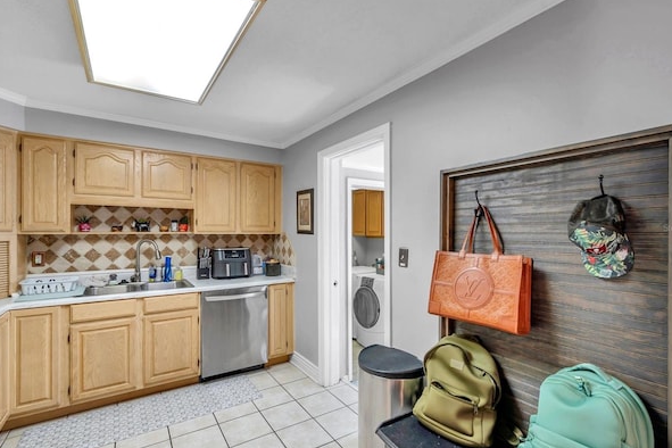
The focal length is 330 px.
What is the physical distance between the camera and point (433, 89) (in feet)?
6.33

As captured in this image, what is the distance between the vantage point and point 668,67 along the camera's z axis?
1.08 m

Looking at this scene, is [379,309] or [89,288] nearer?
[89,288]

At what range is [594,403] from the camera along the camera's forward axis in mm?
983

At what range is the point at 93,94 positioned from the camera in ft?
8.09

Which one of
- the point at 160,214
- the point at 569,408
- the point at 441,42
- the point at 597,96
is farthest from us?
the point at 160,214

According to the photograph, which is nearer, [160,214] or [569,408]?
[569,408]

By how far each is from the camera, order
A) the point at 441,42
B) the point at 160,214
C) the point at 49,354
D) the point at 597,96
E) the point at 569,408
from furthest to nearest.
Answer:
the point at 160,214, the point at 49,354, the point at 441,42, the point at 597,96, the point at 569,408

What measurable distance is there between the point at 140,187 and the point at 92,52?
4.92 feet

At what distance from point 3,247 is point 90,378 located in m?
1.19

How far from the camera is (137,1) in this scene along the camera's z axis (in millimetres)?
1347

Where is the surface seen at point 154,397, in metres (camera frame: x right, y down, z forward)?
(-1.56, 1.49, 2.82)

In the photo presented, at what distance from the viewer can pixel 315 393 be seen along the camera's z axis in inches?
113

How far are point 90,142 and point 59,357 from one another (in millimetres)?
1752

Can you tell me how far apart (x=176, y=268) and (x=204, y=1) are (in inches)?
107

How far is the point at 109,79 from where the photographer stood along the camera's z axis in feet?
6.87

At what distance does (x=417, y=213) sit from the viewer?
2008 mm

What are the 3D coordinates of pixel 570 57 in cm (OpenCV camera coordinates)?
(95, -67, 132)

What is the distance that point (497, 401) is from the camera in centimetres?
140

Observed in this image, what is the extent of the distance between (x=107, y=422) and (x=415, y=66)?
330 centimetres

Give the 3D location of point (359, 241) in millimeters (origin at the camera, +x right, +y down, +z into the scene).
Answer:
(369, 269, 4977)

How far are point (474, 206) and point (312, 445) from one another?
1879 millimetres

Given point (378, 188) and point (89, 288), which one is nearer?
point (89, 288)
